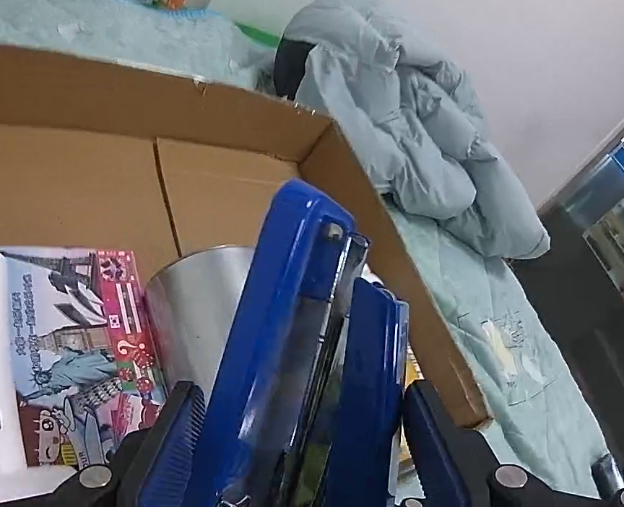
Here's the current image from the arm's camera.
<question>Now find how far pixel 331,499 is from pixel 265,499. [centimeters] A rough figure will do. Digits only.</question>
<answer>2</answer>
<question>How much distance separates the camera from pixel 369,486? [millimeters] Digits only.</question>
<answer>100</answer>
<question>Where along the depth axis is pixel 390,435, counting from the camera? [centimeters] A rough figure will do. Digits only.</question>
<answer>10</answer>
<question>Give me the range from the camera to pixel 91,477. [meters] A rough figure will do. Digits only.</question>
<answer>0.07</answer>
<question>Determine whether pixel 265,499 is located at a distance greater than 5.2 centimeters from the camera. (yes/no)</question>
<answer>yes</answer>
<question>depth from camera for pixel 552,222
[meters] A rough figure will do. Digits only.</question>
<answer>2.28</answer>
